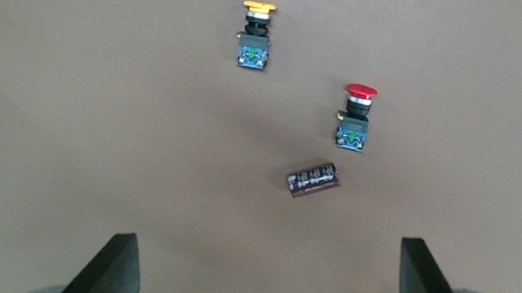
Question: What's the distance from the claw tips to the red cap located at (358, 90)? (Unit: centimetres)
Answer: ~38.4 centimetres.

